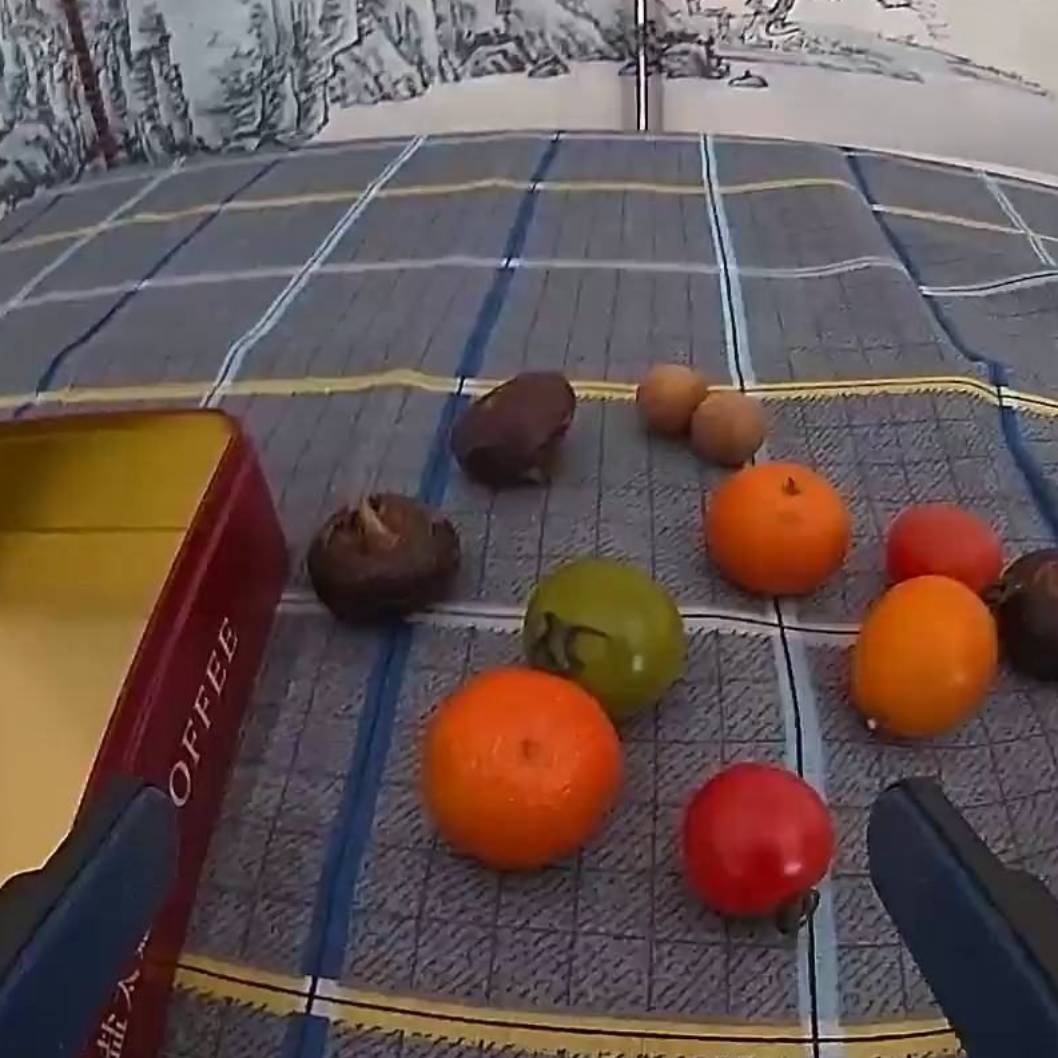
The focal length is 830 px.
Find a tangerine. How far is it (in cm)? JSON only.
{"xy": [524, 762], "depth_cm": 15.5}
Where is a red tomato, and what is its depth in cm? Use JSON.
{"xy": [931, 539], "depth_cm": 19.8}
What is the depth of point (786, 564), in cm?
20.7
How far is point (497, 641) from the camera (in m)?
0.22
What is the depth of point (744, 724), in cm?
19.3
